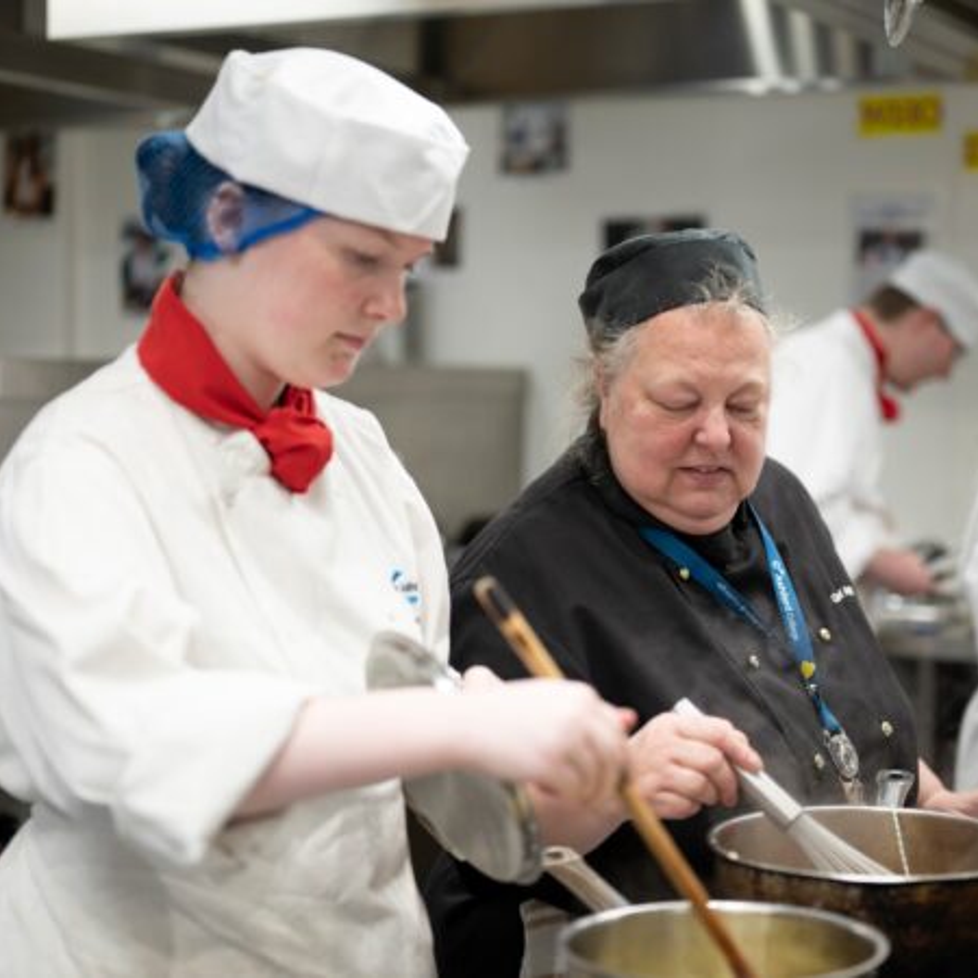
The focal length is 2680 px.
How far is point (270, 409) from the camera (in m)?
2.56
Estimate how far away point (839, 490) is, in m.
4.87
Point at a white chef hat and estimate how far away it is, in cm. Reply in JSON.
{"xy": [333, 138], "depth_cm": 243.4}
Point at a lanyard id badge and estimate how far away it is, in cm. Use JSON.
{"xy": [790, 624], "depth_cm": 301.4}
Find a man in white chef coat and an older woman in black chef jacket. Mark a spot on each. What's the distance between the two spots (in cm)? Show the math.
Man in white chef coat: pixel (863, 398), depth ≈ 499.2 cm
Older woman in black chef jacket: pixel (681, 583), depth ≈ 299.2 cm
Difference in the image plane ≈ 46.7 cm
Depth difference = 499.2 - 299.2 = 200.0 cm
Distance = √(difference in the image plane² + depth difference²) = √(46.7² + 200.0²) = 205.4 cm
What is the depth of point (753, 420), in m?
2.98
